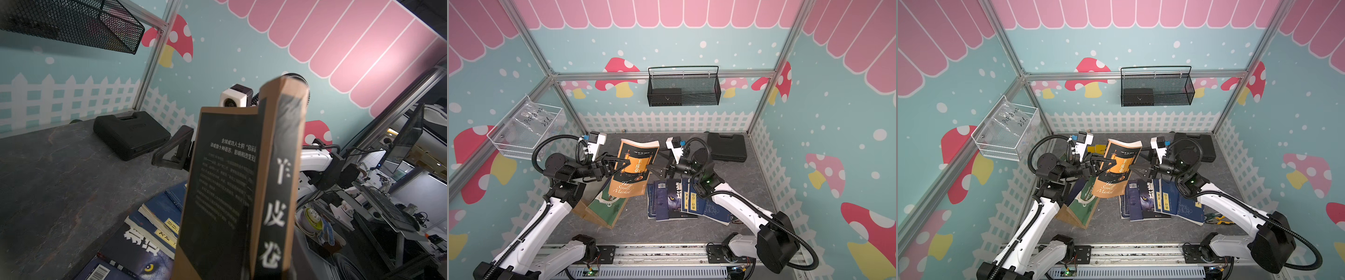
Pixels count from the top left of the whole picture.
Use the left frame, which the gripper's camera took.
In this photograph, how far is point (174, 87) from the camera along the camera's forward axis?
0.83 metres

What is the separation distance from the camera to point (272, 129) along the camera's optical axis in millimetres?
63

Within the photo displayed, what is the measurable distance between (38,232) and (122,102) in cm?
61.3

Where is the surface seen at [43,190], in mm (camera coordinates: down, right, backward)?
(130, -458, -398)

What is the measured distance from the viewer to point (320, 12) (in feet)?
1.99

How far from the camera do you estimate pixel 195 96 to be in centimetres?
80.9

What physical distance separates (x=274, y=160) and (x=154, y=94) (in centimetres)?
92.4

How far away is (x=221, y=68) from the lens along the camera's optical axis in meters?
0.75

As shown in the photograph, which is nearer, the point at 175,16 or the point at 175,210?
the point at 175,210

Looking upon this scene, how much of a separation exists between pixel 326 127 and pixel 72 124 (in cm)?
104.0

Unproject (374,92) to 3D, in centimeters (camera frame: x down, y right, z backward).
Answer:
(-16.6, 61.6, -63.1)

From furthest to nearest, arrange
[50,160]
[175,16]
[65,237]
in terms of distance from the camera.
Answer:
1. [175,16]
2. [50,160]
3. [65,237]

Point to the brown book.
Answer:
[241,183]

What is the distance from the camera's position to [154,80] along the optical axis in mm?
844

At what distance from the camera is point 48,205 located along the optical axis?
0.38m

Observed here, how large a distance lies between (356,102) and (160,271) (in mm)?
883

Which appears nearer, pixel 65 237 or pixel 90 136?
pixel 65 237

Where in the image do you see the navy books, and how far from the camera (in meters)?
(157, 217), 0.479 meters

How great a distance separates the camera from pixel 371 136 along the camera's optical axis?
2.119ft
